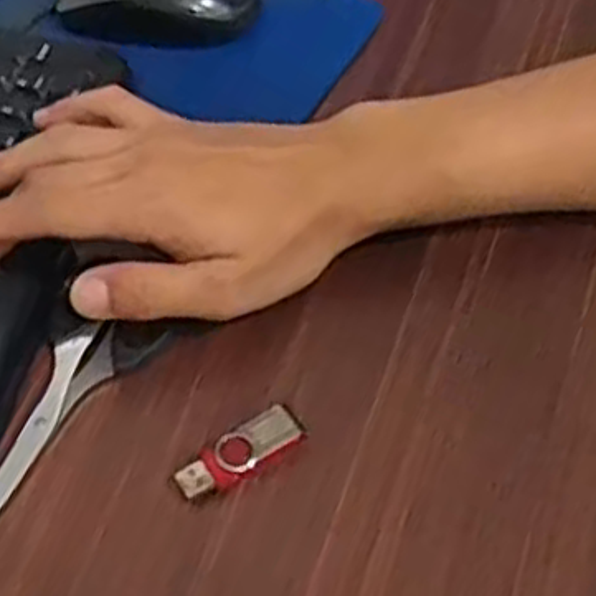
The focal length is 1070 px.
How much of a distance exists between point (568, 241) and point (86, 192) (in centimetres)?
20.5

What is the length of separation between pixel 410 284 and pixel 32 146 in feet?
0.568

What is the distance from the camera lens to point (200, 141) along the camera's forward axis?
453mm

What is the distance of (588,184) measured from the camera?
1.488 feet

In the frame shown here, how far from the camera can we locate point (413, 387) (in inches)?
17.42

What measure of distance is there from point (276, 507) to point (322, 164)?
0.463 feet

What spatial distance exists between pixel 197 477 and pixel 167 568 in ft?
0.120

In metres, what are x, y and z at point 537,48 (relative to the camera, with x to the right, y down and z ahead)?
(0.162, -0.169, 0.747)

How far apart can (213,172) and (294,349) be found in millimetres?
81

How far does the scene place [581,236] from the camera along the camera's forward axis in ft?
1.538

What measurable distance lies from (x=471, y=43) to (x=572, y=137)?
0.318 m

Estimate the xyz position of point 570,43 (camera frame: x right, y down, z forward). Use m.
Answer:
(0.184, -0.172, 0.747)

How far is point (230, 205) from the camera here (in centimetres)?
43.5

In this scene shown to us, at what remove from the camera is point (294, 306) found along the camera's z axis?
0.460 m

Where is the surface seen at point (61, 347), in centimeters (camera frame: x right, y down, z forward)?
(-10.4, 2.2, 46.3)

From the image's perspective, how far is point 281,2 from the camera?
1.833ft

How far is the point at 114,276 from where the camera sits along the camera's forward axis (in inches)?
16.79

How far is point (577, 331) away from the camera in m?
0.455
